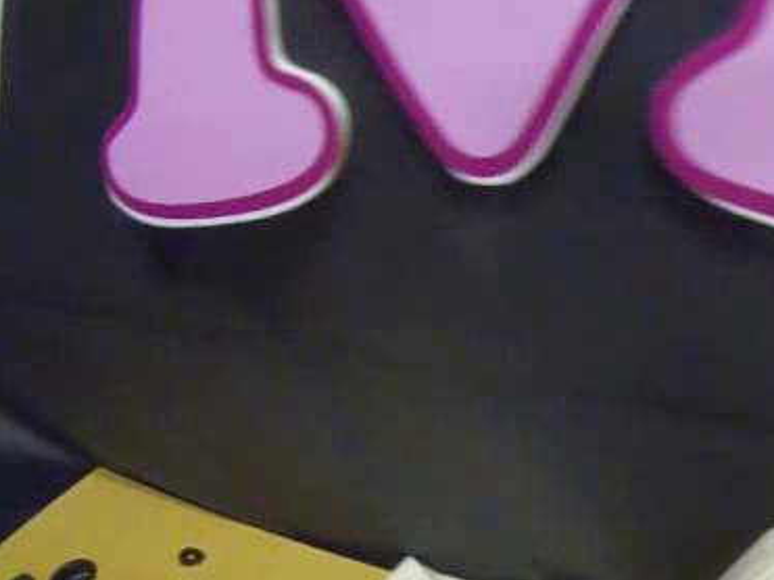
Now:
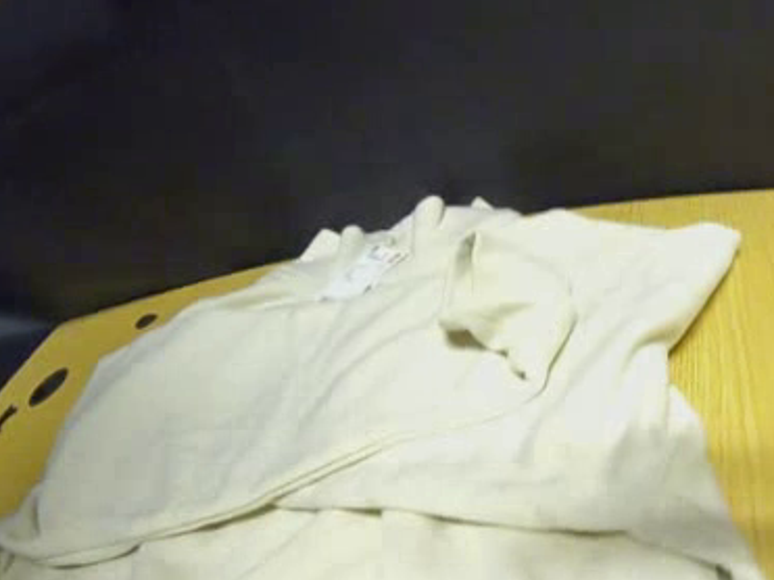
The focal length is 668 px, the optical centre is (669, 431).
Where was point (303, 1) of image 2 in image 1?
[425, 364]
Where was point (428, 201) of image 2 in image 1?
out of view
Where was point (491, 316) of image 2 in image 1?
out of view
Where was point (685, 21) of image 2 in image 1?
out of view
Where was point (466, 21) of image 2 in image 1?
[656, 473]
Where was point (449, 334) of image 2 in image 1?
out of view
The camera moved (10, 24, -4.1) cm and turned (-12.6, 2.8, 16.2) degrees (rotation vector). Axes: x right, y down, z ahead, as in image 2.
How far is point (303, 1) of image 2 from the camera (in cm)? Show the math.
Same point in image 1: (425, 364)
Lens distortion: too large to triangulate
Estimated depth ~ 27.6 cm
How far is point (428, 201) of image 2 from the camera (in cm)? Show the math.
Same point in image 1: out of view, so can't triangulate
Estimated depth ~ 44.3 cm
